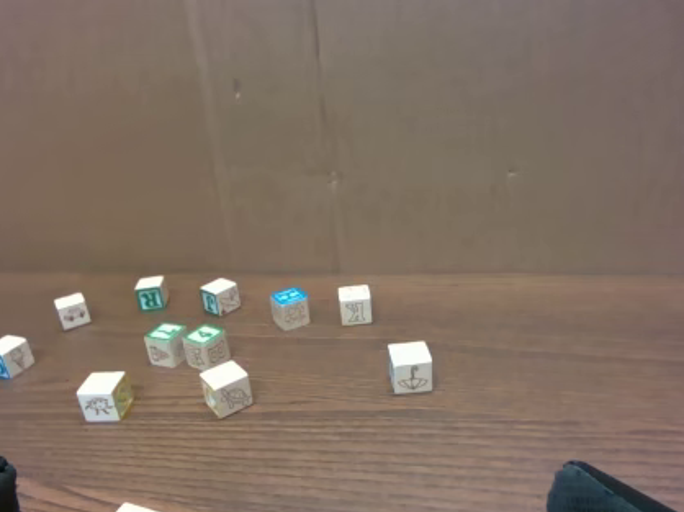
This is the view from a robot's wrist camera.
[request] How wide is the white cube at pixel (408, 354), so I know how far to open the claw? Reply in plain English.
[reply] For the white cube at pixel (408, 354), the width is 33 mm.
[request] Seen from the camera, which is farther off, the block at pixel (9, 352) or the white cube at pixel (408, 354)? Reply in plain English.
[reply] Between the block at pixel (9, 352) and the white cube at pixel (408, 354), the more distant from the lens is the block.
